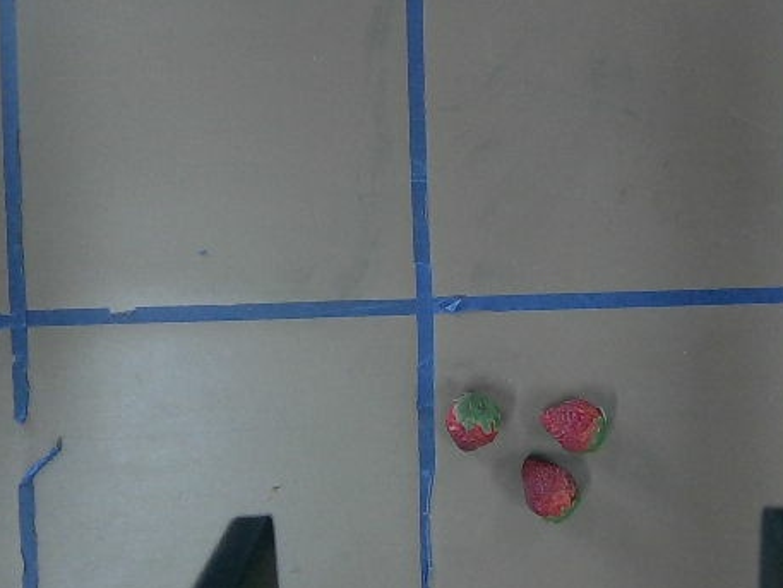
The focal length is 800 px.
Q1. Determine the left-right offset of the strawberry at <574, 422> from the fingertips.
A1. Right by 2.2 inches.

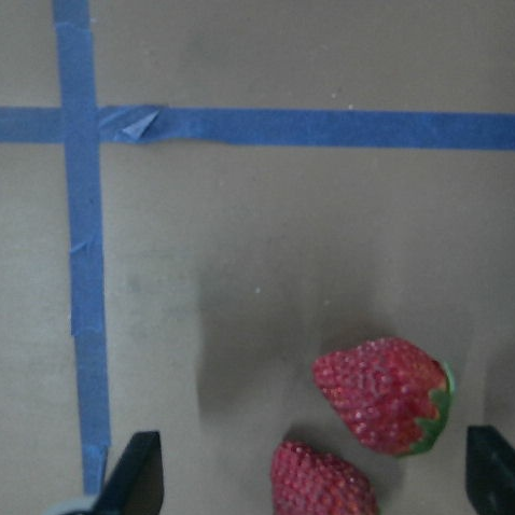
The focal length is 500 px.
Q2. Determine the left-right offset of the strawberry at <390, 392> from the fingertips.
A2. Right by 0.7 inches.

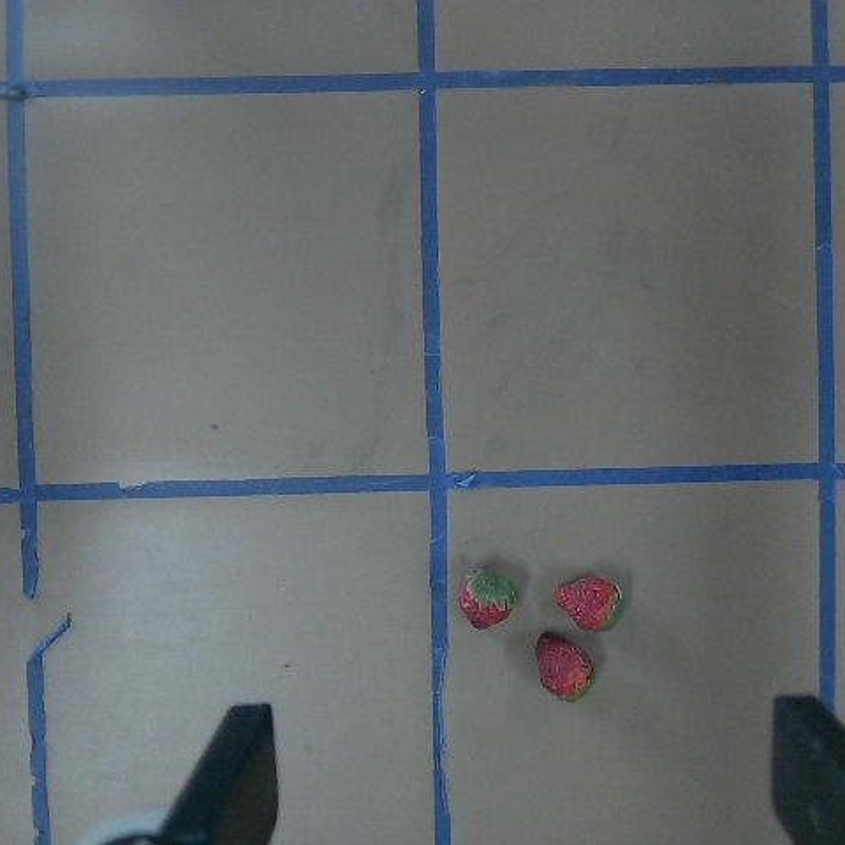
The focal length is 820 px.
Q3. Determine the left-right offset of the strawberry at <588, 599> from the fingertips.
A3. Right by 2.4 inches.

